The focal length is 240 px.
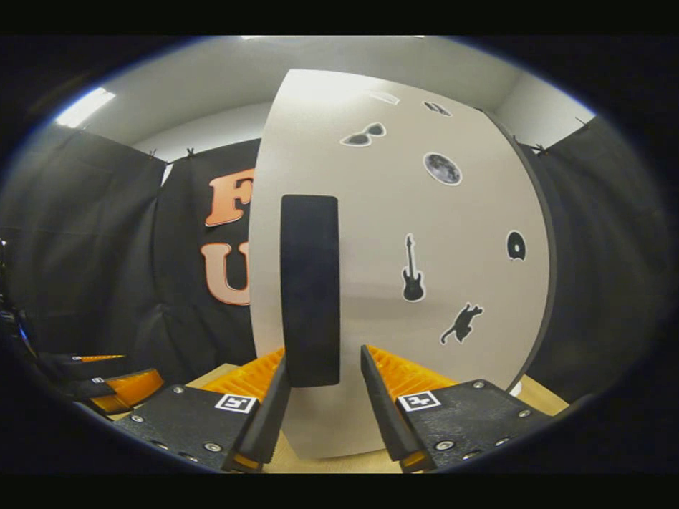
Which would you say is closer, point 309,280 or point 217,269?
point 309,280

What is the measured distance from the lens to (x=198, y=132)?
4.188ft

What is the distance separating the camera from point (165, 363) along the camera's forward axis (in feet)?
1.881

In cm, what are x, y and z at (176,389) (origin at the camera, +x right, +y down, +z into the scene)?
(-7.0, 6.7, 6.4)

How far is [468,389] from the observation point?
0.223ft

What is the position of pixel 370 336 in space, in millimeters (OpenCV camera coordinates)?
(29, 83, 193)

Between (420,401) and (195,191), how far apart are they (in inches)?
41.13

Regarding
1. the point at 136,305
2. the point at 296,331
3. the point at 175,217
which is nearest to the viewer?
the point at 296,331

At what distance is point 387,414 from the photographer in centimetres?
7.0

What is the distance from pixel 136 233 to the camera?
0.574 meters

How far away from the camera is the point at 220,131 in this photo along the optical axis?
132.1 centimetres

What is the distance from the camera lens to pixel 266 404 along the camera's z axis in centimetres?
7.6

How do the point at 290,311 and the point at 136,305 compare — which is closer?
the point at 290,311

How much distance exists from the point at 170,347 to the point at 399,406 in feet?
2.856

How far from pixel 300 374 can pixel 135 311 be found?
83.5 cm

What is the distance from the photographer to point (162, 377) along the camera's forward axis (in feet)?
1.840

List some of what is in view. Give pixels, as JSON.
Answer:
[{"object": "guitar", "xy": [410, 274]}, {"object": "cabinet door", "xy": [437, 341]}, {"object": "cat", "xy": [461, 324]}]

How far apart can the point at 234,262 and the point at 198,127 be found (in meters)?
1.427
